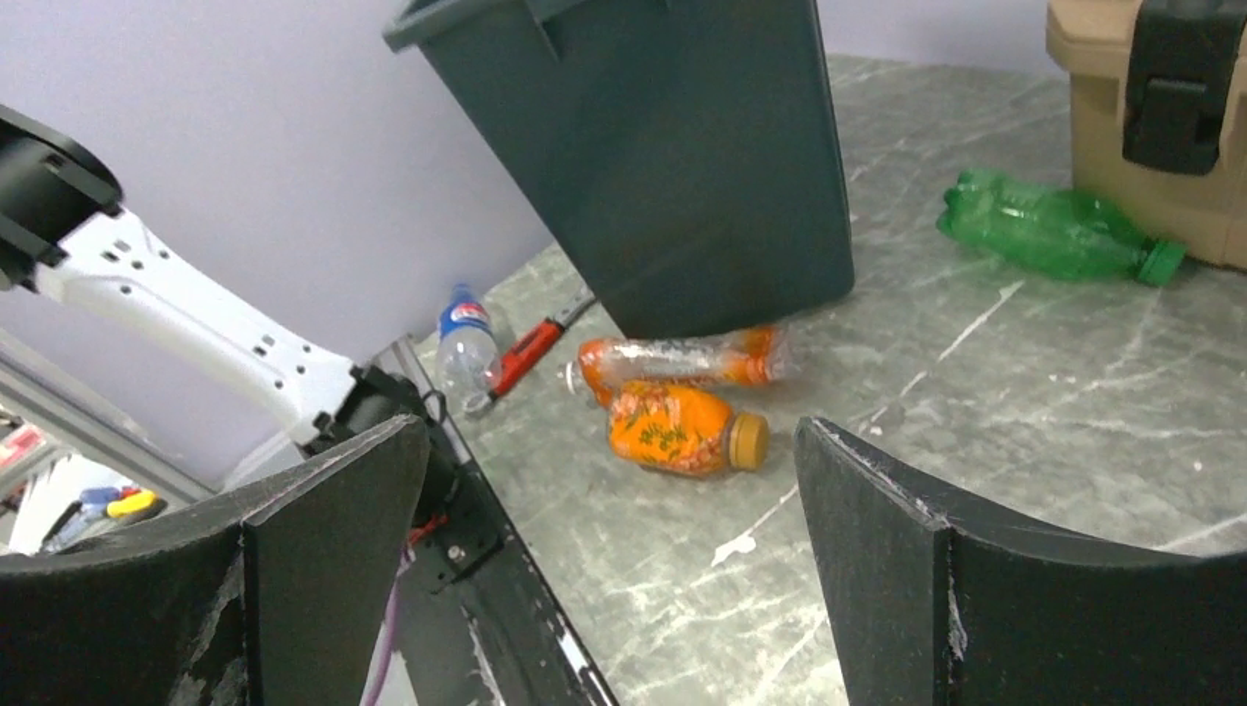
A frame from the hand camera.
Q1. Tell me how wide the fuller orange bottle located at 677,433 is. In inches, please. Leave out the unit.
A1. 2.5

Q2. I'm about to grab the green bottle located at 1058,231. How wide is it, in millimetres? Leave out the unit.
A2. 63

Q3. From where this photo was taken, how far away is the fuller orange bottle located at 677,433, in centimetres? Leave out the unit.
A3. 47.2

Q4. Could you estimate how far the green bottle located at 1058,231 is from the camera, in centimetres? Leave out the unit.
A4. 46.3

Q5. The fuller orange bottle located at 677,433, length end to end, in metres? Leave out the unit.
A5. 0.120

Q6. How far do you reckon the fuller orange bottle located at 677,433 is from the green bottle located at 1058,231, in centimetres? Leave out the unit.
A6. 31.6

